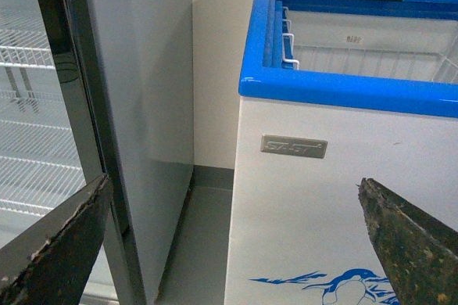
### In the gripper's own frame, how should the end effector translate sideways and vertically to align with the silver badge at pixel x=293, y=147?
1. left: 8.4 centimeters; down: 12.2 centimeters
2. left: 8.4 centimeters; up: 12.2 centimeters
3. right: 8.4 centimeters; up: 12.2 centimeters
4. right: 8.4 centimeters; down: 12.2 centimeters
4

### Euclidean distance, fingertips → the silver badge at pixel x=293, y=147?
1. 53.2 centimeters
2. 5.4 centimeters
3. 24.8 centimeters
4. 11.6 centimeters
3

